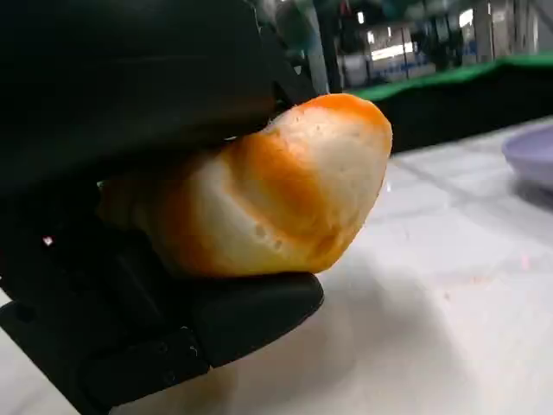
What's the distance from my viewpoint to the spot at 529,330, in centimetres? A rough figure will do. 11
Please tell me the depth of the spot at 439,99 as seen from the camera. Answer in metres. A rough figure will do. 0.67
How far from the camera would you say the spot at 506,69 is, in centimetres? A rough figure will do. 66
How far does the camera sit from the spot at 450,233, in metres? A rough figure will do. 0.18
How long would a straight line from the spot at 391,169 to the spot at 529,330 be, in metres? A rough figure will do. 0.30
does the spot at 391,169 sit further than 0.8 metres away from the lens no
